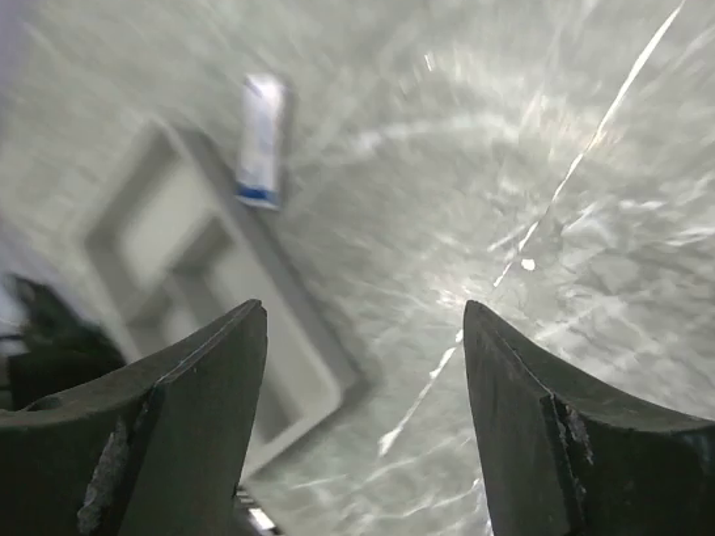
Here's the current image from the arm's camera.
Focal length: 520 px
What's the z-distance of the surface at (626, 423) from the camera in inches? 2.4
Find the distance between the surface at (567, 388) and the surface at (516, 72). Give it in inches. 8.9
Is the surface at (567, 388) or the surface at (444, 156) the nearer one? surface at (567, 388)
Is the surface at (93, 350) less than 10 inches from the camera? no
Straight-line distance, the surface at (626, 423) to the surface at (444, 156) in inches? 9.6
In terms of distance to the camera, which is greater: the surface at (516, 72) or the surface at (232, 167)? surface at (232, 167)
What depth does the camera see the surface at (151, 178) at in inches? 15.8
